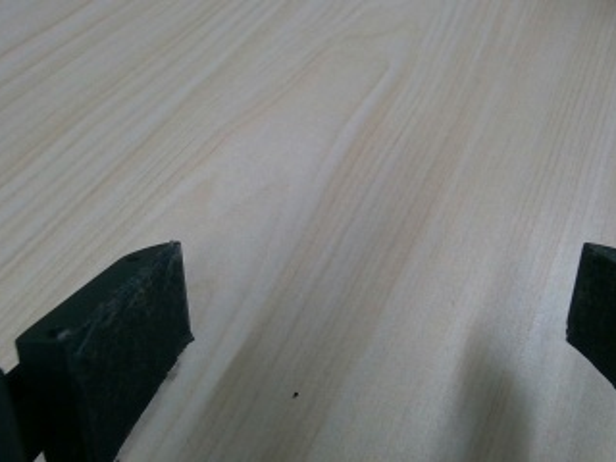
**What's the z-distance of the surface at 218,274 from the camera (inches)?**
5.0 in from the camera.

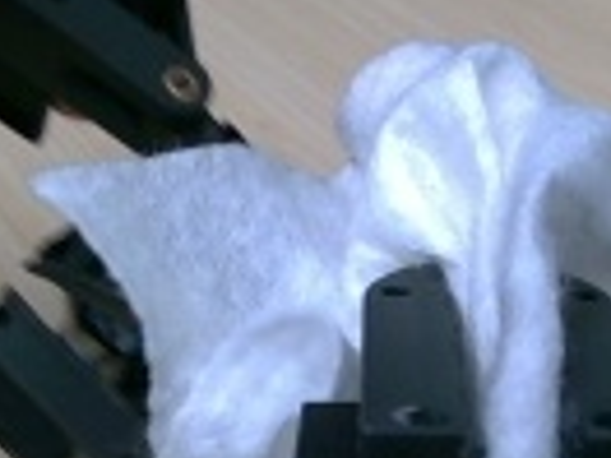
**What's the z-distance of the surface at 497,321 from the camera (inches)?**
3.6 in from the camera.

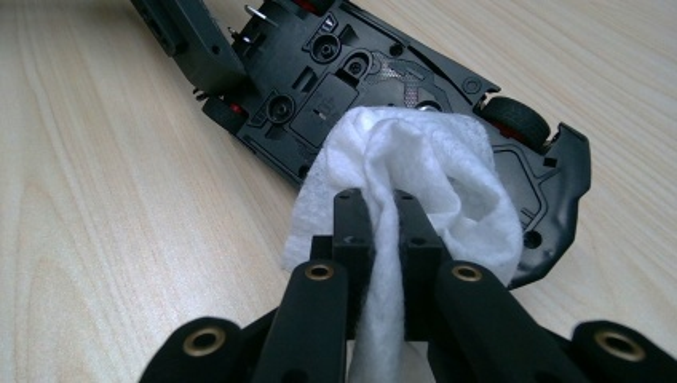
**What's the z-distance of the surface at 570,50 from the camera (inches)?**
8.4 in from the camera.

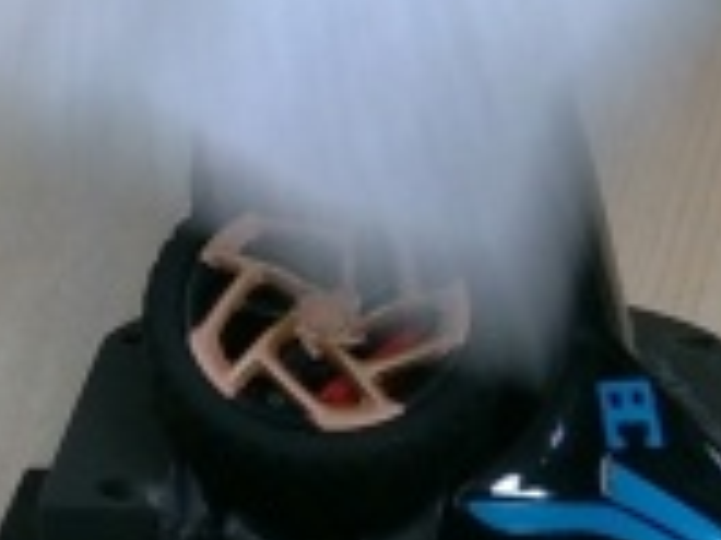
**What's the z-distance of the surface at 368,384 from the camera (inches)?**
3.1 in from the camera.

